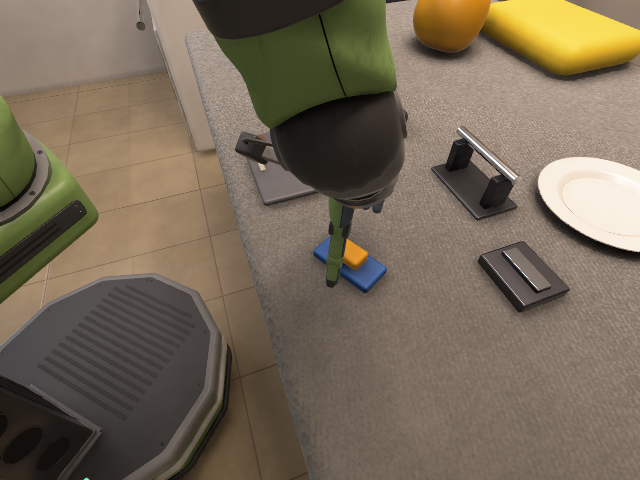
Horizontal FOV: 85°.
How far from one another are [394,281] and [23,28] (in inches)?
114.64

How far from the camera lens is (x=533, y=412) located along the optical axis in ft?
1.233

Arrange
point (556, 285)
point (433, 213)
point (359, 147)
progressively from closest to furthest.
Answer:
point (359, 147) → point (556, 285) → point (433, 213)

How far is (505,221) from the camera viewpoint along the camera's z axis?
21.83 inches

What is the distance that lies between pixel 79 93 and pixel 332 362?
2845 millimetres

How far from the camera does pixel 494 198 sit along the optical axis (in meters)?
0.544

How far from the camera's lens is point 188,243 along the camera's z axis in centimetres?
153.0

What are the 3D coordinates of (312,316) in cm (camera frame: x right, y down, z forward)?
(-1.0, 10.0, 45.2)

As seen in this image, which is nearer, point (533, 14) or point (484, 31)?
point (533, 14)

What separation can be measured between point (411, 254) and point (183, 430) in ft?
2.315

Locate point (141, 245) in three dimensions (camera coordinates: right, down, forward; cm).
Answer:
(-78.5, 2.4, 152.5)

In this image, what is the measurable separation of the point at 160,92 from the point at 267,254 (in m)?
2.377

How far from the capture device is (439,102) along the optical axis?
0.790 m

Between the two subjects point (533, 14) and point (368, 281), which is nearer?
point (368, 281)

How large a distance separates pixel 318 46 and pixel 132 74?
299.8cm

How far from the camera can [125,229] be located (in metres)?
1.587

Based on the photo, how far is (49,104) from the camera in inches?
90.83

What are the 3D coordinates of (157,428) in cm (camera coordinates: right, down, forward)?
(-38.8, 45.0, 82.8)

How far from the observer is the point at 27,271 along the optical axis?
40.8cm

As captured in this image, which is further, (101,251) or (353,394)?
(101,251)

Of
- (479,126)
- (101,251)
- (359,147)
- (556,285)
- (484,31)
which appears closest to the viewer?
(359,147)

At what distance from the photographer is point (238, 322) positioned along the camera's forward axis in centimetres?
128.5

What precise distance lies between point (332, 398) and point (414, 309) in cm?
15.6
